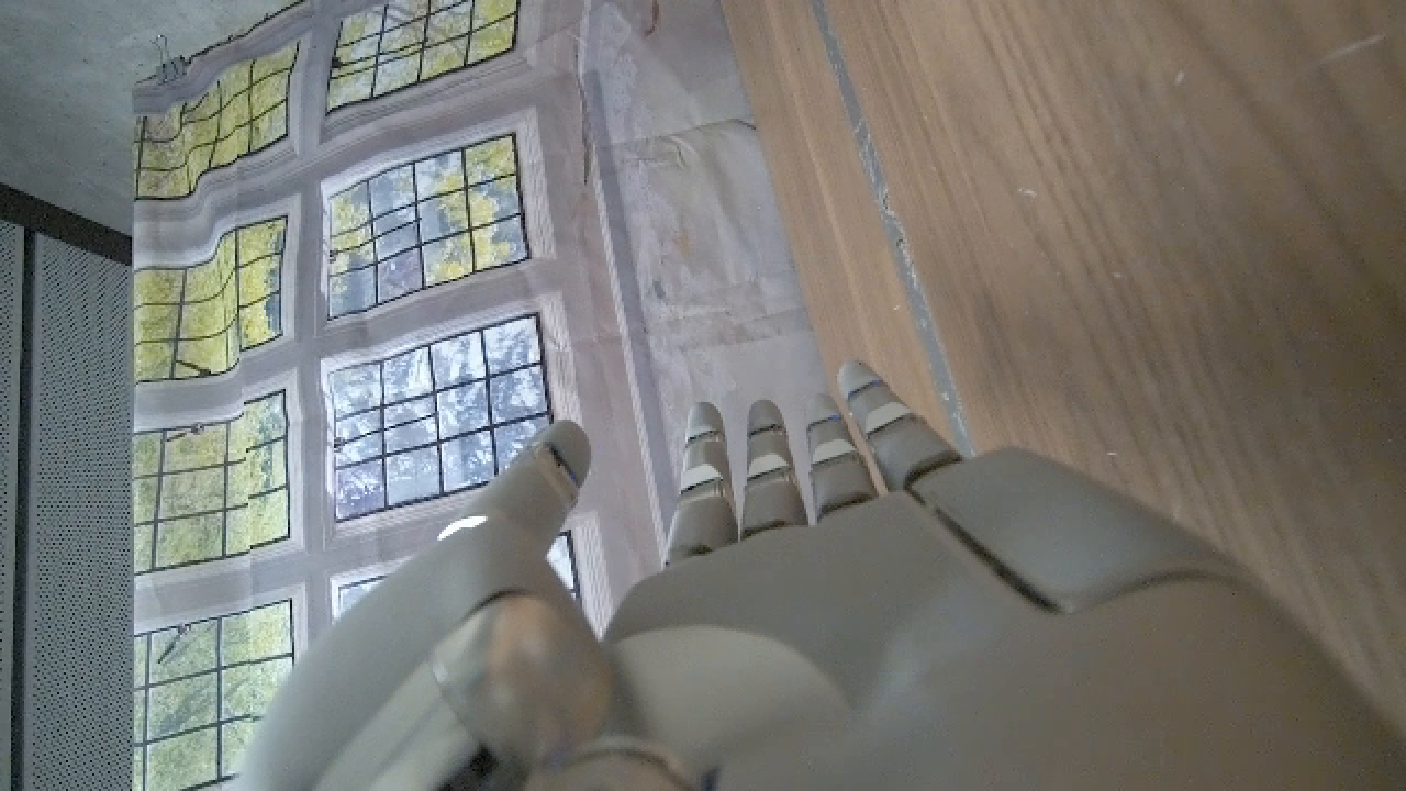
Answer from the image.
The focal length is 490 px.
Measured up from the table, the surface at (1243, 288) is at 0 cm.
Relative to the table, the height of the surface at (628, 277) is 18 cm.
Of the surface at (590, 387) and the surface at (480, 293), the surface at (590, 387) is lower.
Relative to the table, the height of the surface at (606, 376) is 23 cm.
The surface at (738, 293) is 7 cm above the table.
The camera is 12 cm above the table.
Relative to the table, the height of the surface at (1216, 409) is 0 cm.
